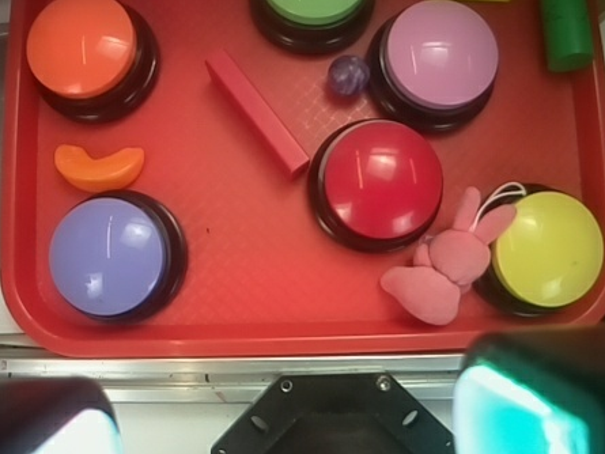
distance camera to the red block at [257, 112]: 28 cm
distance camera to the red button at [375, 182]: 27 cm
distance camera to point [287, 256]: 30 cm
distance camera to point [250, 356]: 28 cm
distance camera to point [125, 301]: 26 cm
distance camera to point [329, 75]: 29 cm
